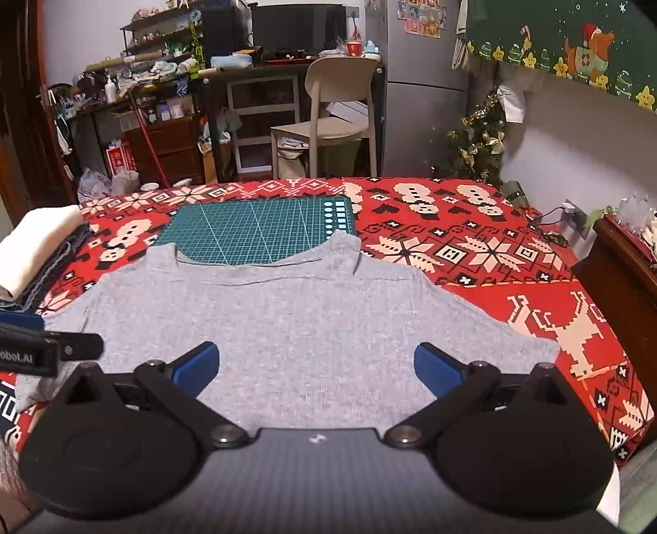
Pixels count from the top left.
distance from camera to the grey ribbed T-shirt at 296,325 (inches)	10.7
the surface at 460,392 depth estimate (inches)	2.7
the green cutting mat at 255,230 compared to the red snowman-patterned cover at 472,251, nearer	red snowman-patterned cover
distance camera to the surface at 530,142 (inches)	41.9
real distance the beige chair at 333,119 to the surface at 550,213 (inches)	42.9
